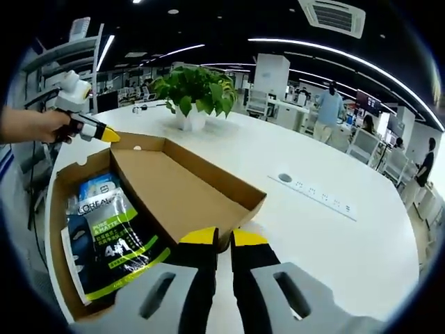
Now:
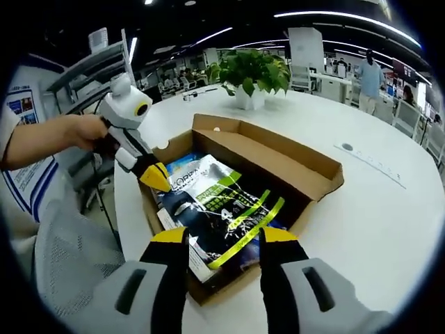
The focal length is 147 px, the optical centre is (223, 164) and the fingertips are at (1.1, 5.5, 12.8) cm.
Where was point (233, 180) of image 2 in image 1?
[127, 218]
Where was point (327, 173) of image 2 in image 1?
[247, 204]
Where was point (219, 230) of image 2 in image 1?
[100, 266]
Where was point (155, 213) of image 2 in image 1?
[59, 231]
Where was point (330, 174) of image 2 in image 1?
[251, 204]
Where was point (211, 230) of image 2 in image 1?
[94, 264]
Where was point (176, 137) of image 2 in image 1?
[94, 154]
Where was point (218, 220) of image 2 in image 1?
[101, 255]
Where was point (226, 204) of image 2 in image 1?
[113, 242]
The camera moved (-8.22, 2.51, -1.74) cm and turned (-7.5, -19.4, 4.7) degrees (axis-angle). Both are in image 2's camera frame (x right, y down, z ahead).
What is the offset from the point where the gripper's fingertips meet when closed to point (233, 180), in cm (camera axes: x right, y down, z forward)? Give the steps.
In image 1: (127, 218)
Lens distortion: too large to triangulate
Depth ≈ 21.1 cm
Right of the camera = (x - centre x) * depth / focal length = (233 - 223) * 21.1 / 147 = 1.4 cm
Down from the camera = (y - centre y) * depth / focal length = (180 - 164) * 21.1 / 147 = 2.3 cm
Offset = (right, down, depth) - fingertips = (1.4, 2.3, 21.1) - (1.1, 5.5, 12.8) = (0.3, -3.2, 8.3) cm
Between the fingers? no
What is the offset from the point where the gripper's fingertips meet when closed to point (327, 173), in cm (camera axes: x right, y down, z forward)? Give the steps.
In image 1: (247, 204)
Lens distortion: too large to triangulate
Depth ≈ 23.8 cm
Right of the camera ≈ 20.6 cm
Down from the camera ≈ 1.8 cm
Offset = (right, down, depth) - fingertips = (20.6, 1.8, 23.8) - (1.1, 5.5, 12.8) = (19.5, -3.7, 11.0) cm
Between the fingers? no
